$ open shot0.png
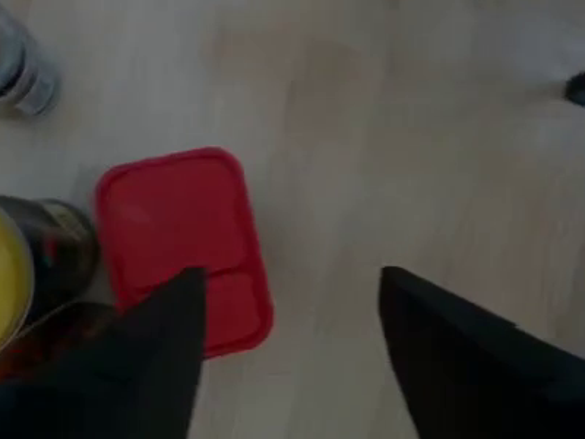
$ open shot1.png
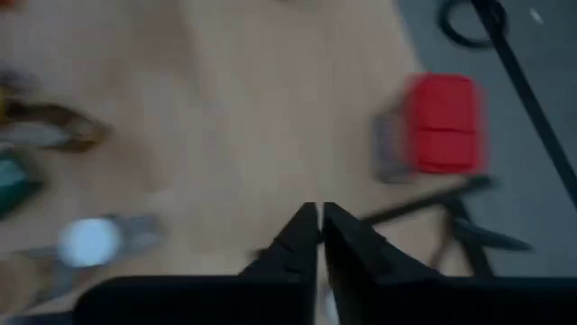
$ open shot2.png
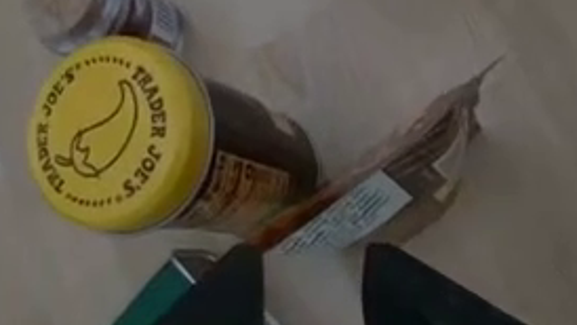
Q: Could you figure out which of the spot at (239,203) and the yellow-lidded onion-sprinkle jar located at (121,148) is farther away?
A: The spot at (239,203).
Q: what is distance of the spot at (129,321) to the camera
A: 24.4 centimeters.
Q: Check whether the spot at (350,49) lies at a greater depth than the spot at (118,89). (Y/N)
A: Y.
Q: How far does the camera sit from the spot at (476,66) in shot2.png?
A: 24.4 centimeters.
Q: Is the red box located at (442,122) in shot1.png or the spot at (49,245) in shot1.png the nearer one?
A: The red box located at (442,122) in shot1.png.
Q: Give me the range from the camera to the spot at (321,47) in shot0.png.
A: 23.8 centimeters.
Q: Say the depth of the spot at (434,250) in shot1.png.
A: 39.8 centimeters.
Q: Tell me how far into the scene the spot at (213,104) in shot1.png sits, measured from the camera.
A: 41.2 centimeters.
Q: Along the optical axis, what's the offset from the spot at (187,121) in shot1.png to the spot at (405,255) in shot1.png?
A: -34.1 centimeters.
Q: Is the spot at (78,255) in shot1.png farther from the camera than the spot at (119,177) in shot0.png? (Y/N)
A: Y.
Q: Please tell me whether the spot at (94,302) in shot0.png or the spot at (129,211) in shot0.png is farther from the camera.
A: The spot at (94,302) in shot0.png.
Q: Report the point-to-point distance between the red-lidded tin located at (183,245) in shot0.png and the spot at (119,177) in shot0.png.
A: 2.9 centimeters.
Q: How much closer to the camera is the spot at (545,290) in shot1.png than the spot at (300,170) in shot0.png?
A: 20.2 centimeters.
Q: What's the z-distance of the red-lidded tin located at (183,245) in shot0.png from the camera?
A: 14.5 centimeters.
